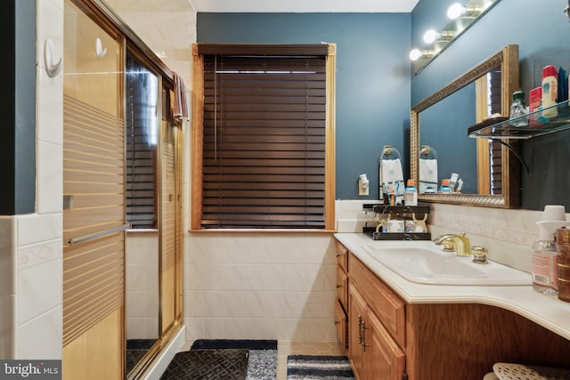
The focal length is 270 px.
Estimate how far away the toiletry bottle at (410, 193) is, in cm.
191.7
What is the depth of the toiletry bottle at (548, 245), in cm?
85.3
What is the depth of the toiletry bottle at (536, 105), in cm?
98.7
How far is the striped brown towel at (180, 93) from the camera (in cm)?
195.8
